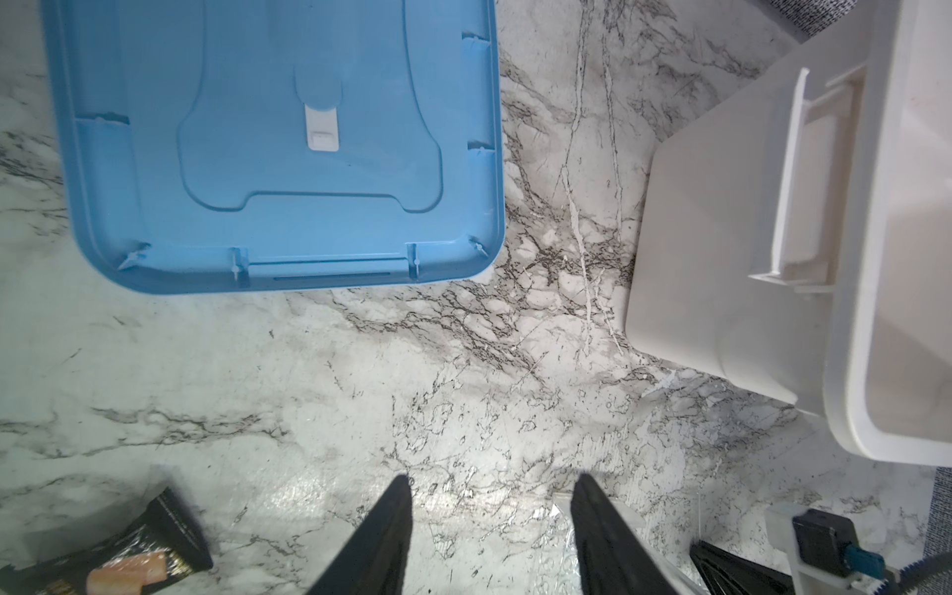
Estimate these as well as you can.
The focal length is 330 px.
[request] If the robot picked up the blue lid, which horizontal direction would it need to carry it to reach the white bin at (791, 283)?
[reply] right
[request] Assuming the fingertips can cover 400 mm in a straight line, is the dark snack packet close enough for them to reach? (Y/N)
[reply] Y.
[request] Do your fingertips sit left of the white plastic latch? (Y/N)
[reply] N.
